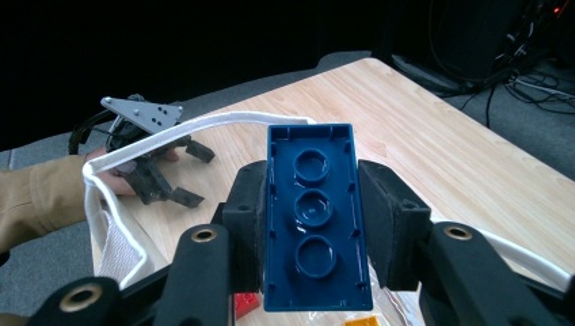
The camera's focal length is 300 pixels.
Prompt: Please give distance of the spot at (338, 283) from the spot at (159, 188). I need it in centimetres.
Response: Between the spot at (338, 283) and the spot at (159, 188), the distance is 32.2 centimeters.

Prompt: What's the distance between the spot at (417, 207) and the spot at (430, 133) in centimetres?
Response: Measured point to point, the spot at (417, 207) and the spot at (430, 133) are 45.1 centimeters apart.

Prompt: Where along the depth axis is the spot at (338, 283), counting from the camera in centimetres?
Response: Seen from the camera, the spot at (338, 283) lies at a depth of 8.6 centimeters.

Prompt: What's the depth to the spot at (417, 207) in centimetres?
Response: The estimated depth of the spot at (417, 207) from the camera is 7.2 centimeters.

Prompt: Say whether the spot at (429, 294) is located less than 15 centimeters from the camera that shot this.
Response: yes

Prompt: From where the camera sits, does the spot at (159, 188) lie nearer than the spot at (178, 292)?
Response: no

